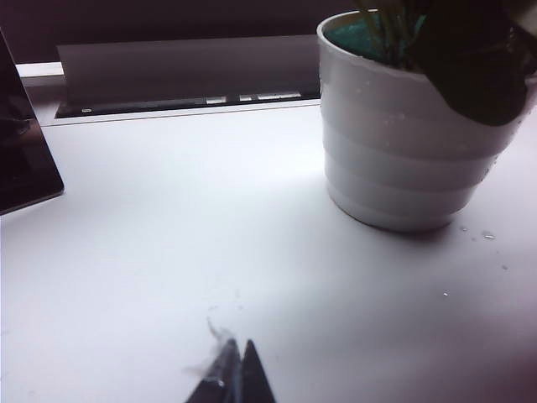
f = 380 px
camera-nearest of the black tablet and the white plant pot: The white plant pot.
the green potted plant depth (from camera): 8.5 in.
